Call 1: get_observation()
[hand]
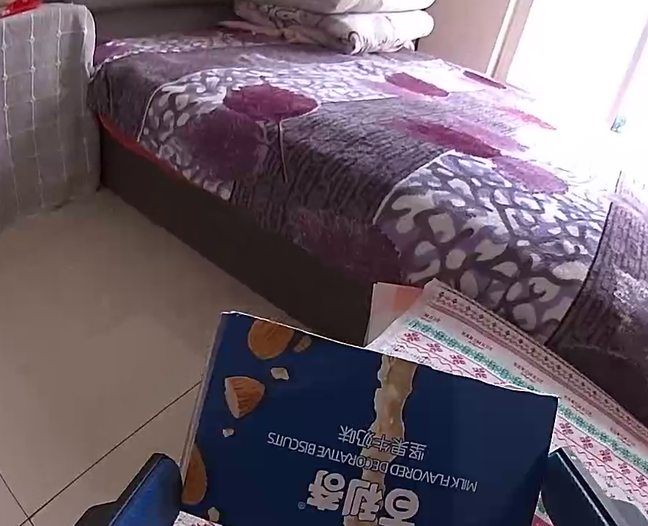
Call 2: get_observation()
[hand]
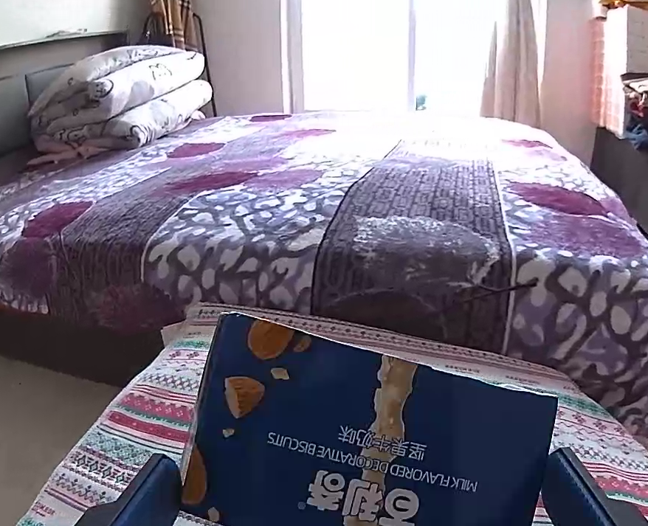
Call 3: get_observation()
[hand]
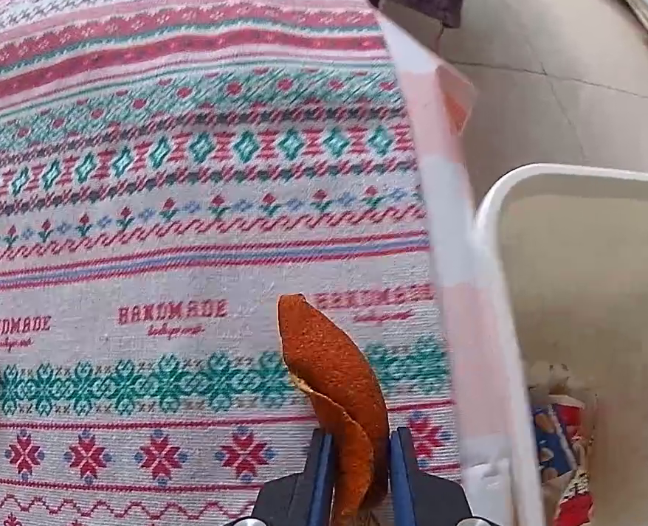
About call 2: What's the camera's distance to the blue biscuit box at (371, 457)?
100 mm from the camera.
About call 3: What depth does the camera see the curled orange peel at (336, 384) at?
It's roughly 116 mm from the lens.
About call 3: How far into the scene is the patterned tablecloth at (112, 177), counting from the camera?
I'd estimate 173 mm.
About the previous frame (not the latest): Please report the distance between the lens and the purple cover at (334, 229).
647 mm from the camera.
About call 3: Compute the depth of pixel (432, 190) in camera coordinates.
I'd say 174 mm.
